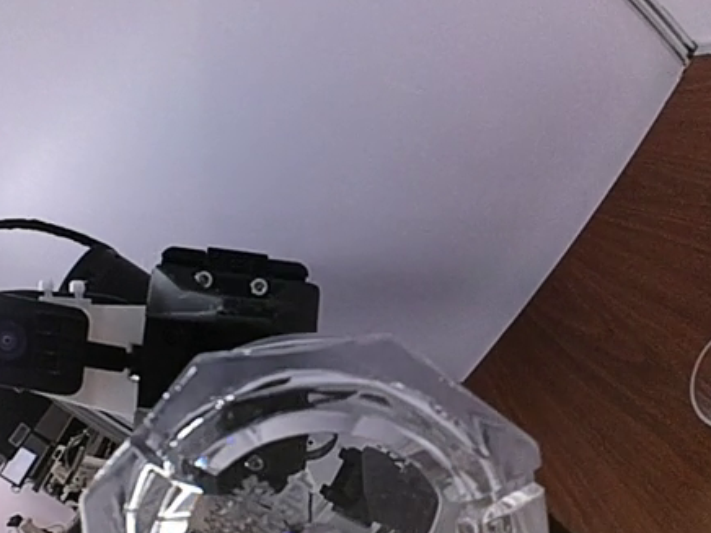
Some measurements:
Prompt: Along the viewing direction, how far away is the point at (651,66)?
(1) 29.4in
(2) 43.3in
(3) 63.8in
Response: (1) 29.4in

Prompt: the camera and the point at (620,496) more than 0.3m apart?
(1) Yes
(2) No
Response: (1) Yes

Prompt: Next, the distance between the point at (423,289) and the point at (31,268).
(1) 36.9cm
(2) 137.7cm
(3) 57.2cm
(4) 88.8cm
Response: (3) 57.2cm

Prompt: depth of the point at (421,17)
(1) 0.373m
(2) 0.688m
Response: (2) 0.688m

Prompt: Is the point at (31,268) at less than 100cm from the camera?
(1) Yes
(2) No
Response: (1) Yes

